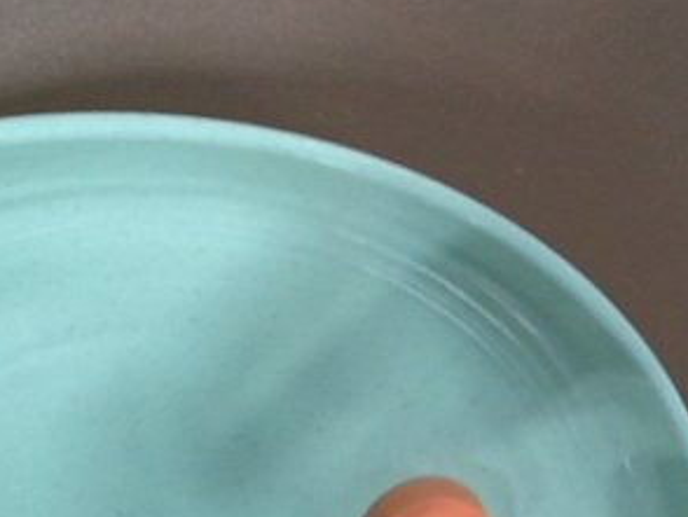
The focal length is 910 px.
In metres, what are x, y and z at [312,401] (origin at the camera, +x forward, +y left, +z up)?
(0.158, 0.005, -0.025)

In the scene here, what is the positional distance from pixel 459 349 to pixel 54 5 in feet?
0.27

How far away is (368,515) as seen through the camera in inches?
6.57

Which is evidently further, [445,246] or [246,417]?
[246,417]

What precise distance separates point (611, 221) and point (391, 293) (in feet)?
0.14

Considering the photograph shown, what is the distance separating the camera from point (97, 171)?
0.13 metres

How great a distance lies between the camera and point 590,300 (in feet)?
0.44

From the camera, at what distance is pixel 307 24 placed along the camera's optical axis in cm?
14.5

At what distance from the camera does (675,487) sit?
15.1 cm

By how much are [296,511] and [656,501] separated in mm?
65

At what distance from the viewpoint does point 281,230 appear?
14.2 cm

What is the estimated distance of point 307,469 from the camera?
16.3cm

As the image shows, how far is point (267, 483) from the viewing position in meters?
0.16

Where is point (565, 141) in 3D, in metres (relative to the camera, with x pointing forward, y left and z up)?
(0.154, -0.038, 0.020)

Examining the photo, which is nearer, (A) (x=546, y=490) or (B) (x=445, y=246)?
(B) (x=445, y=246)

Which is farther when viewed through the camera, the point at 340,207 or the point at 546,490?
the point at 546,490

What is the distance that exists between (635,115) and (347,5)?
0.05 meters

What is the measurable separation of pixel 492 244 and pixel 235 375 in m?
0.05

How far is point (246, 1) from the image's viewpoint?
0.470ft

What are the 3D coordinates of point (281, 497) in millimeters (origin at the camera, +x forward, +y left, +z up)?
(165, 11, -43)

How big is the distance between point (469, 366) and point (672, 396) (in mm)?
35
